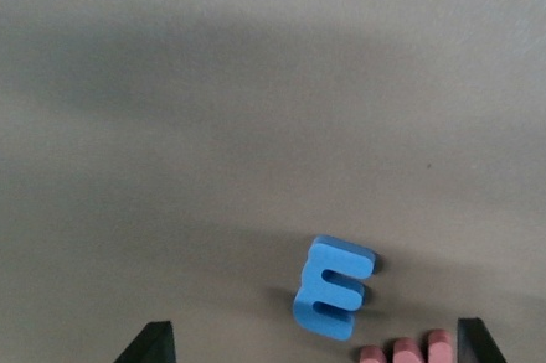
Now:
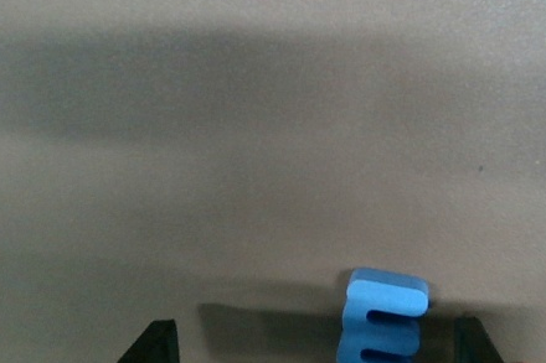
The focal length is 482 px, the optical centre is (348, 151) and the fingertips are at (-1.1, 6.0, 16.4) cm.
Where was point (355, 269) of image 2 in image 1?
[318, 235]
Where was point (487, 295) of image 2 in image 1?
[423, 268]
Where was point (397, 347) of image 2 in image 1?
[344, 302]
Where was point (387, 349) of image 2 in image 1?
[335, 304]
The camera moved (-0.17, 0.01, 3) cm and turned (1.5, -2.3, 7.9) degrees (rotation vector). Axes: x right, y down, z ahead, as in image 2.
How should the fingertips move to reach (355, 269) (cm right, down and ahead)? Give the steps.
Same point in image 1: (318, 235)
Lens distortion: small
Corrected for the turn = (318, 235) rotated by (-1.5, 2.3, -7.9) degrees = (350, 250)
Shift in y = 250 - 269 = -19 px
Pixels from centre = 250 - 151 = 99 px
Depth = (focal length × move down - pixels from centre × move ahead) / shift = (482 × 0.01 - 99 × 3) / (-19) = (4.82 - 297) / (-19) = -292.18 / (-19) = 15.4 cm
Right of the camera = (x - centre x) × depth / focal length = (355 - 348) × 15.4 / 482 = 0.2 cm
Down from the camera = (y - centre y) × depth / focal length = (269 - 151) × 15.4 / 482 = 3.8 cm
Offset = (right, down, depth) - fingertips = (0.2, 3.8, 15.4) - (-1.1, 6.0, 16.4) = (1.3, -2.2, -1.0) cm
Would closing now pinch that exact spot? no
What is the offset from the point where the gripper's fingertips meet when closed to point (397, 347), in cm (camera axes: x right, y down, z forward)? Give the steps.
Same point in image 1: (344, 302)
Lens distortion: small
Corrected for the turn = (344, 302) rotated by (-1.5, 2.3, -7.9) degrees = (385, 314)
Shift in y = 314 - 347 = -33 px
Pixels from centre = 314 - 151 = 163 px
Depth = (focal length × move down - pixels from centre × move ahead) / shift = (482 × 0.01 - 163 × 3) / (-33) = (4.82 - 489) / (-33) = -484.18 / (-33) = 14.7 cm
Right of the camera = (x - centre x) × depth / focal length = (397 - 348) × 14.7 / 482 = 1.5 cm
Down from the camera = (y - centre y) × depth / focal length = (347 - 151) × 14.7 / 482 = 6.0 cm
Offset = (right, down, depth) - fingertips = (1.5, 6.0, 14.7) - (-1.1, 6.0, 16.4) = (2.6, 0.0, -1.7) cm
Would closing now pinch that exact spot? maybe
